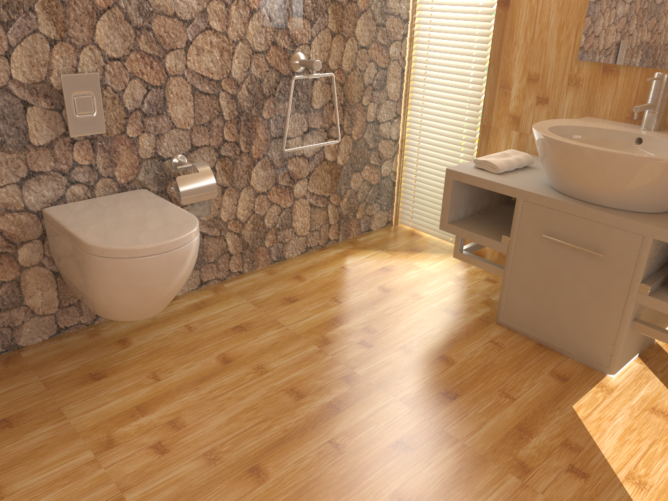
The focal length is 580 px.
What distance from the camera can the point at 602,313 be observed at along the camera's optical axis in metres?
2.00

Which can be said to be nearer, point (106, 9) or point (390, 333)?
point (106, 9)

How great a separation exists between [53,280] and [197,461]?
89 centimetres

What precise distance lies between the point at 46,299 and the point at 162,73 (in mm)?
900

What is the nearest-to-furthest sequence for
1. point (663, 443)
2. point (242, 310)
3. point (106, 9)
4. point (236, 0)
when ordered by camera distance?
point (663, 443) → point (106, 9) → point (236, 0) → point (242, 310)

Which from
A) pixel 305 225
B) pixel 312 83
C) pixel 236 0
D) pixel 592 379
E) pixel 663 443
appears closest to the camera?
pixel 663 443

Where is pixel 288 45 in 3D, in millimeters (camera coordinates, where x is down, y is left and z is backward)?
(-848, 187, -2392)

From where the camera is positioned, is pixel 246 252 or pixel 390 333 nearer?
pixel 390 333

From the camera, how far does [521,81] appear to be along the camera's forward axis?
8.29ft

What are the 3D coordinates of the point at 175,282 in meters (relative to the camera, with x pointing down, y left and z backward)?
(0.10, 0.50, -1.83)

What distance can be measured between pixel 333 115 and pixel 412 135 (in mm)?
571

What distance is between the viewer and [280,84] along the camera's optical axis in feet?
7.97

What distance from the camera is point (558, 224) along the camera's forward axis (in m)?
2.03

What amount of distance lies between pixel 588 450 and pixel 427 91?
6.14 ft

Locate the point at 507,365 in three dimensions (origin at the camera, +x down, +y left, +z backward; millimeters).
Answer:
(413, -624, -2076)

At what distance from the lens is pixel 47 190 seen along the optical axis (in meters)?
1.93

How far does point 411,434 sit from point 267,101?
4.75 feet

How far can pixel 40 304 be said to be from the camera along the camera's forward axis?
2.03 metres

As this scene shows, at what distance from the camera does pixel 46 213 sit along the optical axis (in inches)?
74.7

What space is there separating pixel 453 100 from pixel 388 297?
1030 mm

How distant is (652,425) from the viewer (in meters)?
1.81

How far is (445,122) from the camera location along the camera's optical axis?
287cm

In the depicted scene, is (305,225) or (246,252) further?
(305,225)
